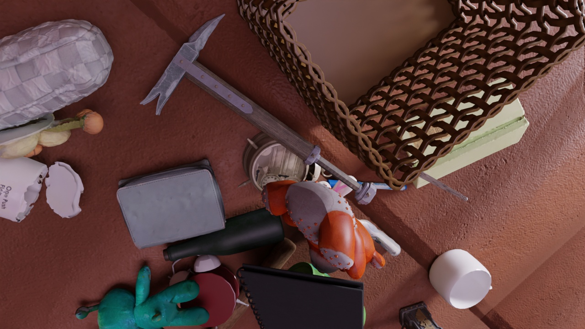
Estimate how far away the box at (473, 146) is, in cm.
65.1
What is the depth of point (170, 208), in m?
0.546
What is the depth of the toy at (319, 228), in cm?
55.8
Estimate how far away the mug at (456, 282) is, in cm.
78.0
